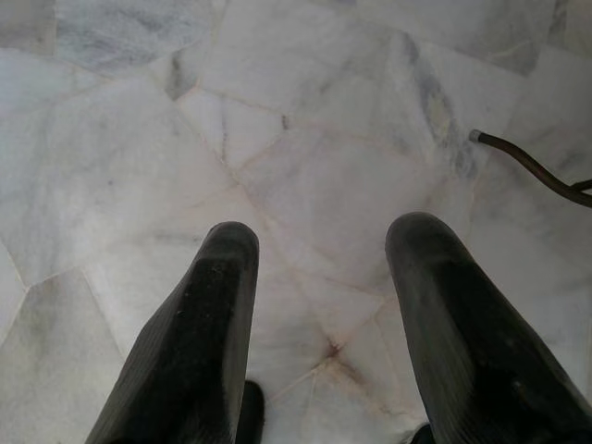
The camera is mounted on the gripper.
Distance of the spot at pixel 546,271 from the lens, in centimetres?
80.6 centimetres
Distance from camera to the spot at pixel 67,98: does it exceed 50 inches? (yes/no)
No
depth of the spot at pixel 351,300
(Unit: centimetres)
67.9 centimetres
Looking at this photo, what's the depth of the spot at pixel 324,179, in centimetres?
72.9 centimetres
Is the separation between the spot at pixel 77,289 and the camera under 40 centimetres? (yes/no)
No
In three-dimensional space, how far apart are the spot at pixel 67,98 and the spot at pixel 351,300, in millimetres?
644 millimetres
